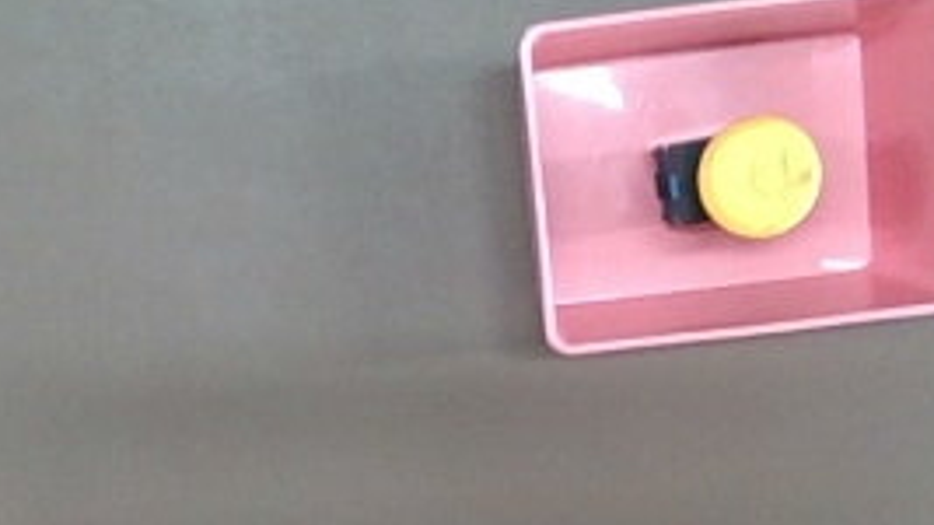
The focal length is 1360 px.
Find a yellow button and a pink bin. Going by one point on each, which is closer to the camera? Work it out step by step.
Yellow button: pixel (760, 180), depth ≈ 43.1 cm
Pink bin: pixel (746, 309), depth ≈ 47.9 cm
Comparison: 43.1 < 47.9
Closer to the camera: yellow button
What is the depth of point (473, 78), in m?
0.51
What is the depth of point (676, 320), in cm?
48.0
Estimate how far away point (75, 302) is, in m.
0.52
